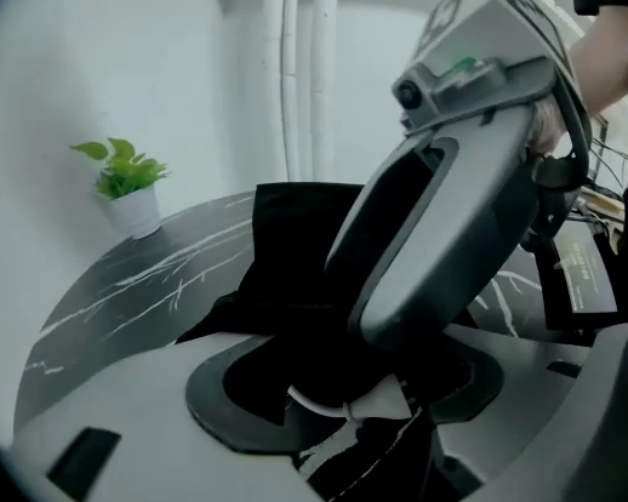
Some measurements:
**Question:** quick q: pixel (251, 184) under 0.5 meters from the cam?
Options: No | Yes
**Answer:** No

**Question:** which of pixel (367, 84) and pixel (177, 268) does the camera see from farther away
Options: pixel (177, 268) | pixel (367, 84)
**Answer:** pixel (367, 84)

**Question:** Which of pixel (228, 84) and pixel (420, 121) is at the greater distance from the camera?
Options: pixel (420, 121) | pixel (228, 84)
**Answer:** pixel (228, 84)

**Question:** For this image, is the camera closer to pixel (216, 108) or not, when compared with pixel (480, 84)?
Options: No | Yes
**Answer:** No

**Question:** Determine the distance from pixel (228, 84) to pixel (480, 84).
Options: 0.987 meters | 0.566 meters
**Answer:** 0.987 meters

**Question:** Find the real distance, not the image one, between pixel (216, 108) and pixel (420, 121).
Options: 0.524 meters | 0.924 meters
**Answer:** 0.924 meters

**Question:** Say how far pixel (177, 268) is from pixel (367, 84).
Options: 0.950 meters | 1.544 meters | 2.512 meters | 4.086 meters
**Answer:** 0.950 meters

